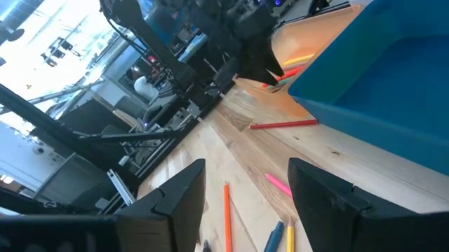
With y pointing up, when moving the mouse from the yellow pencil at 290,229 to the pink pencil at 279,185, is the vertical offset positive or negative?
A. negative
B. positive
B. positive
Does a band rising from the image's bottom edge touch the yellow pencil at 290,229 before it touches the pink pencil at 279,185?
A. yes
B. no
A. yes
